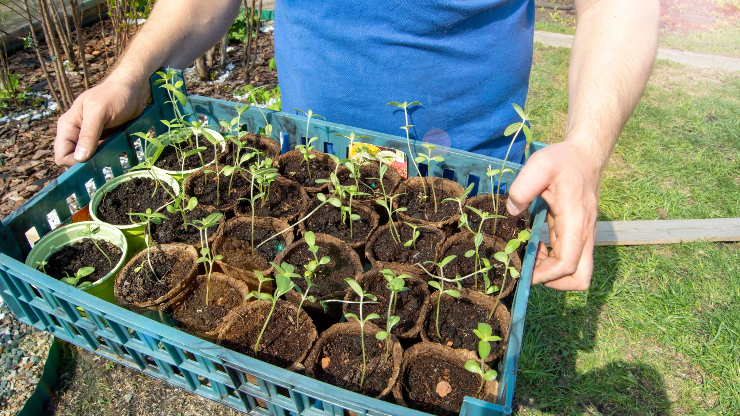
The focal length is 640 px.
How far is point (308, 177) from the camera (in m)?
0.82
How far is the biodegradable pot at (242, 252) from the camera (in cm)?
71.2
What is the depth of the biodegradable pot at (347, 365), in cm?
60.4
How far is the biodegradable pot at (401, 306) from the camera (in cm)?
65.4
